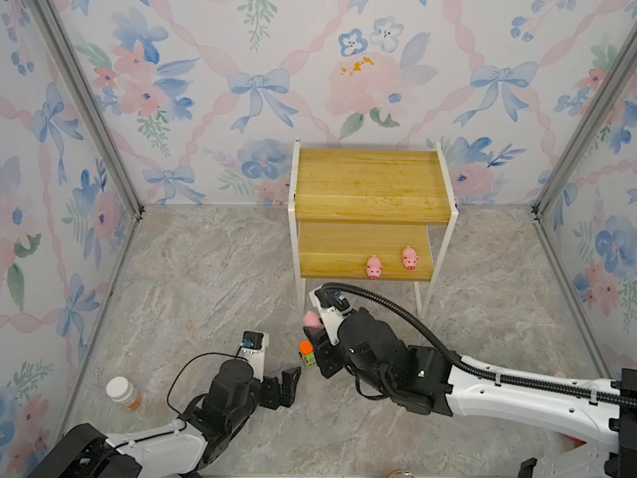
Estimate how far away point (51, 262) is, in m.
0.887
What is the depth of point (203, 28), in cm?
88.4
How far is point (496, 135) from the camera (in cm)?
107.4
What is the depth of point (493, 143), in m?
1.099
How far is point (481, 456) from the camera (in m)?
0.817
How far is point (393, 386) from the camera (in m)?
0.572
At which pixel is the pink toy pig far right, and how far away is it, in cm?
(410, 256), 88.3 cm
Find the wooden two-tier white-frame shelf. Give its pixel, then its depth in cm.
(359, 214), 75.9 cm
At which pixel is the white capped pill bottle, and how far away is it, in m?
(120, 389), 0.819 m
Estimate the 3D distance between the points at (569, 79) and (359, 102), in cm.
47.4
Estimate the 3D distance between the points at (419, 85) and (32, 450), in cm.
111.4
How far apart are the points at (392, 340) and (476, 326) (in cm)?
50.3
